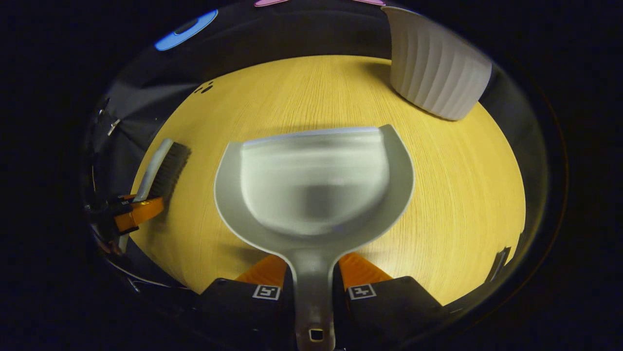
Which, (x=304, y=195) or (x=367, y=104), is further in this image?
(x=367, y=104)

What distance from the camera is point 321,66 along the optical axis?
0.309 meters

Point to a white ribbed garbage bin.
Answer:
[438,64]

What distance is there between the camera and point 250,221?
14.3cm

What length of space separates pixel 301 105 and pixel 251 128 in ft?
0.315

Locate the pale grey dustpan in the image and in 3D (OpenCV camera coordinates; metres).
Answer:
(317, 181), at (0.005, 0.002, 0.162)

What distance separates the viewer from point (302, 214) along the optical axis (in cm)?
15.2

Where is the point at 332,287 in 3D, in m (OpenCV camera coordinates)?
(0.013, 0.077, 0.075)

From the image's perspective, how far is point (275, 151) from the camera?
0.563 feet

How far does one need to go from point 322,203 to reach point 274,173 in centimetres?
6.4

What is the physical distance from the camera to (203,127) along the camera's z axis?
26.1 centimetres

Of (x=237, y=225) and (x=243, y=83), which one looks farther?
(x=243, y=83)

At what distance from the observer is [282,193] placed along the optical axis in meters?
0.162

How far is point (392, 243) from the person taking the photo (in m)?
0.140

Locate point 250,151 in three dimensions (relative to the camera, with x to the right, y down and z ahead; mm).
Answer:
(-74, -38, 175)

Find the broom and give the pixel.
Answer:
(163, 168)

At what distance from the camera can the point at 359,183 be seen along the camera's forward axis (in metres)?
0.156

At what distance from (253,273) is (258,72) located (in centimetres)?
52.1

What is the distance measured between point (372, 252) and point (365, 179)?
0.292 feet

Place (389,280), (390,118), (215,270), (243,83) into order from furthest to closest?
(243,83) > (390,118) > (215,270) > (389,280)
